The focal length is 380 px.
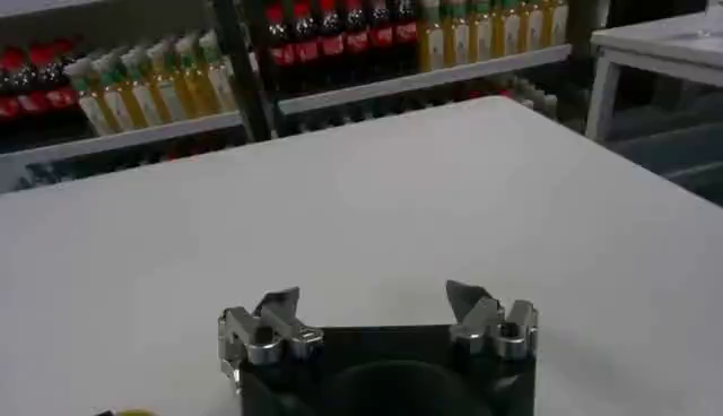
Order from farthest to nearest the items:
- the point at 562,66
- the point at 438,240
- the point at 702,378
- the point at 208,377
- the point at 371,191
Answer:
1. the point at 562,66
2. the point at 371,191
3. the point at 438,240
4. the point at 208,377
5. the point at 702,378

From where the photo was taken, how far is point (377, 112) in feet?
4.219

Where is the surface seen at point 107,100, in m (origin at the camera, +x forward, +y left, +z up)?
(1.023, 0.714, 0.318)

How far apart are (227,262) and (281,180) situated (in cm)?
16.8

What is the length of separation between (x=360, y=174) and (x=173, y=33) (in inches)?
44.13

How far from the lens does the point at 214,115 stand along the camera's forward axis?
1.053m

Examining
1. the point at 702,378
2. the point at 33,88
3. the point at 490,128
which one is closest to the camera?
the point at 702,378

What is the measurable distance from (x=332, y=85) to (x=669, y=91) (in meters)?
2.147

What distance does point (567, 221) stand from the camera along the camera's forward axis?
0.348 m

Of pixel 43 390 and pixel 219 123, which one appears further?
pixel 219 123

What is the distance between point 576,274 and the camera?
11.50 inches

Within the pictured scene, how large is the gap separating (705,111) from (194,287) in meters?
2.819

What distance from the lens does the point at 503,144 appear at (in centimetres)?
50.1

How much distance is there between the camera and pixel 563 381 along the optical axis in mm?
221

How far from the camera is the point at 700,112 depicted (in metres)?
2.115

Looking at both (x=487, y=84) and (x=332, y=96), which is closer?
(x=332, y=96)

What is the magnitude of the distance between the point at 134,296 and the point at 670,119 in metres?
2.715

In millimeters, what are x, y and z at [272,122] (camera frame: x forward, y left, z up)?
(1043, 261, 258)

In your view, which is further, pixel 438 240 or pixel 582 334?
pixel 438 240

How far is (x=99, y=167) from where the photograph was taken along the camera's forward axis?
1.266m

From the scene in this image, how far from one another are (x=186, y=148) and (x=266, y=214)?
0.926m

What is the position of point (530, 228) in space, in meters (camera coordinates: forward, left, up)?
(0.346, -0.152, -0.013)

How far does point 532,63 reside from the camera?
3.625 ft
